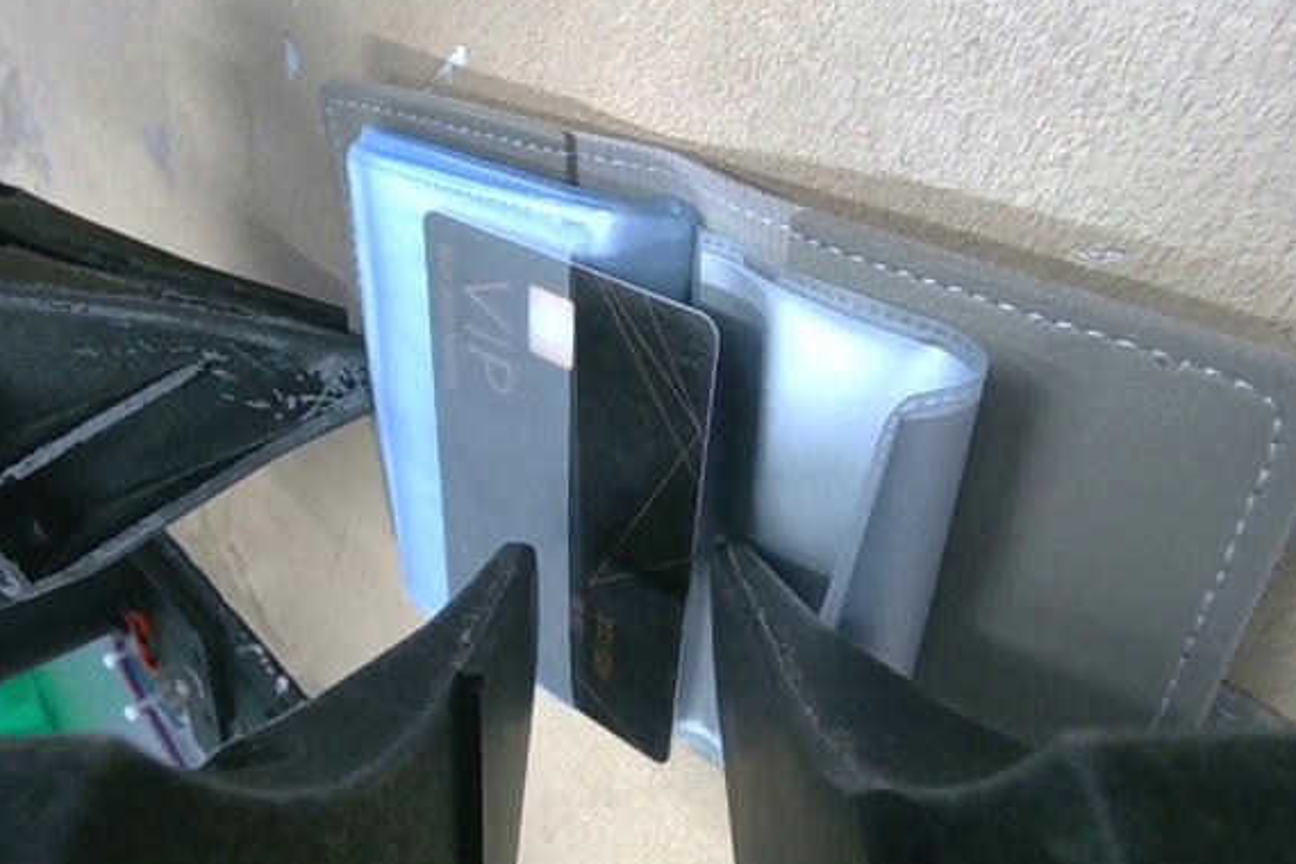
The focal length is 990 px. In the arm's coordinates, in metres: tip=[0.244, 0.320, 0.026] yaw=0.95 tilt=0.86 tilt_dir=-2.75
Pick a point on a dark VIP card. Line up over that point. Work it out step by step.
Dark VIP card: pixel (571, 353)
Going straight down, the gripper lands at: (627, 559)
Error right in the image ≈ -0.009 m
Error up in the image ≈ 0.032 m
Image right, in the arm's axes = (cos(yaw), sin(yaw)) = (cos(0.95), sin(0.95)) = (0.582, 0.813)
Image up, in the arm's axes = (-sin(yaw), cos(yaw)) = (-0.813, 0.582)
Move = error right * image right + error up * image up = -0.009 * (0.582, 0.813) + 0.032 * (-0.813, 0.582) = (-0.031, 0.011) m
Target = tip + move = (0.244, 0.320) + (-0.031, 0.011) = (0.213, 0.331) m
Length of the move = sqrt((-0.031)^2 + 0.011^2) = 0.033 m
Lined up before the move (within 0.02 m)? 0.033 >= 0.02, so no
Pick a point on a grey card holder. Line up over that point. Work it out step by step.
Grey card holder: pixel (1156, 421)
Going straight down, the gripper lands at: (627, 559)
Error right in the image ≈ 0.063 m
Error up in the image ≈ 0.039 m
Image right, in the arm's axes = (cos(yaw), sin(yaw)) = (cos(0.95), sin(0.95)) = (0.582, 0.813)
Image up, in the arm's axes = (-sin(yaw), cos(yaw)) = (-0.813, 0.582)
Move = error right * image right + error up * image up = 0.063 * (0.582, 0.813) + 0.039 * (-0.813, 0.582) = (0.005, 0.074) m
Target = tip + move = (0.244, 0.320) + (0.005, 0.074) = (0.249, 0.394) m
Length of the move = sqrt(0.005^2 + 0.074^2) = 0.074 m
Lined up before the move (within 0.02 m)? 0.074 >= 0.02, so no
